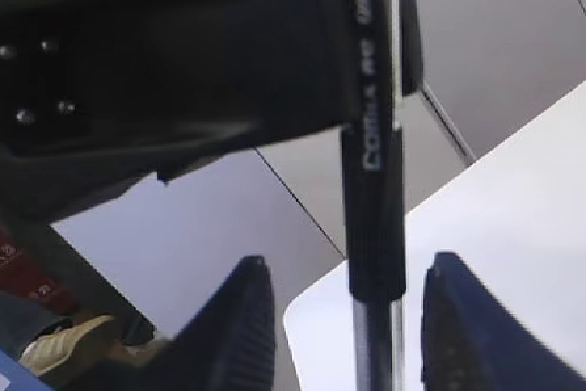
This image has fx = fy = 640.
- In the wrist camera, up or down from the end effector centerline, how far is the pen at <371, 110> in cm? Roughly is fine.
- Up: 4 centimetres
